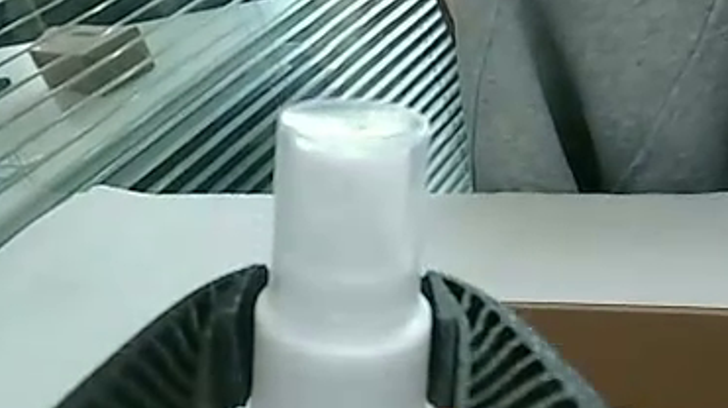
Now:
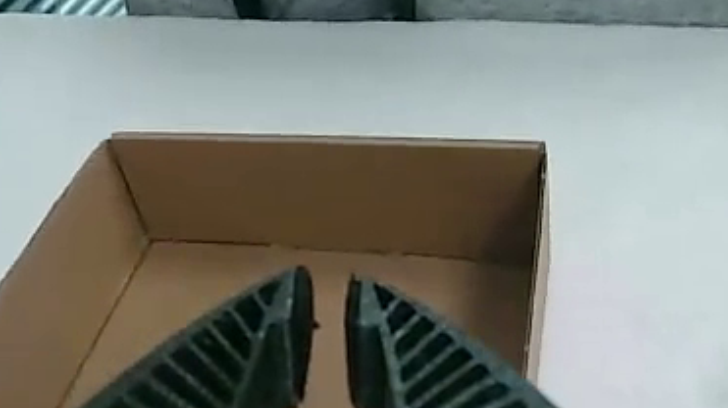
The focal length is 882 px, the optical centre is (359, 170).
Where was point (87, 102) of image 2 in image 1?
hidden
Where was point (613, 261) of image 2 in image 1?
out of view
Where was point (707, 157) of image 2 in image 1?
out of view
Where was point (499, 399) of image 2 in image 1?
on the gripper
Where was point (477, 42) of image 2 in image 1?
out of view
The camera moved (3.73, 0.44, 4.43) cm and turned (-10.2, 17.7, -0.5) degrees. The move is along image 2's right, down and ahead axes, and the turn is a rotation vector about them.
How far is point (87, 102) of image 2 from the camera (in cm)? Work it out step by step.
In image 1: hidden, so can't triangulate
Depth ≈ 48.6 cm
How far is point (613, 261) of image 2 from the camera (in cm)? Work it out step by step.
In image 1: out of view, so can't triangulate
Depth ≈ 36.4 cm
